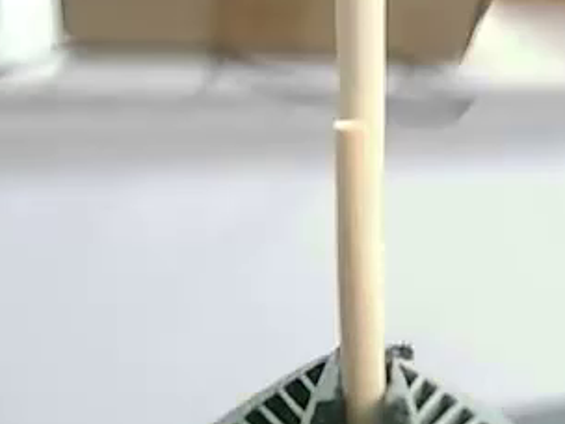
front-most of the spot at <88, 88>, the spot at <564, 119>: the spot at <88, 88>
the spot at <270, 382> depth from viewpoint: 0.519 metres
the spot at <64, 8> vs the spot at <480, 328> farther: the spot at <480, 328>
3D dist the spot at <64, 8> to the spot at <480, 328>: 0.325 metres
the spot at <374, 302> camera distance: 0.120 metres
